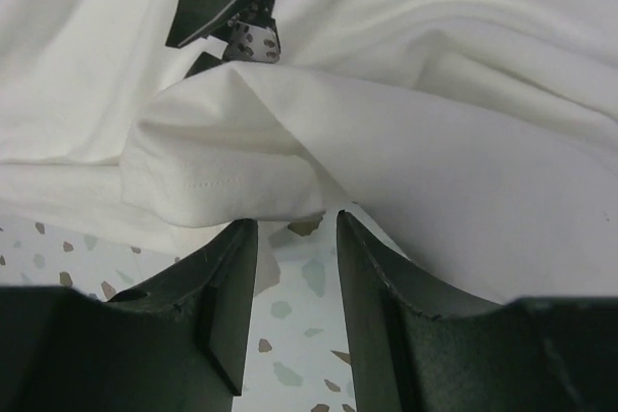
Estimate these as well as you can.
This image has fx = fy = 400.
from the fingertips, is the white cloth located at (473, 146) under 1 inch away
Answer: no
